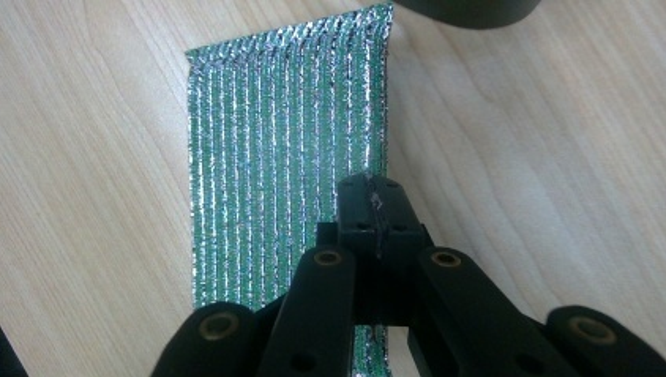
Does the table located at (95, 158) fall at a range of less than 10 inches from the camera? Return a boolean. True
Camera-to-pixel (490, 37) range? 5.8 inches
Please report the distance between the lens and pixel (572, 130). 5.7 inches
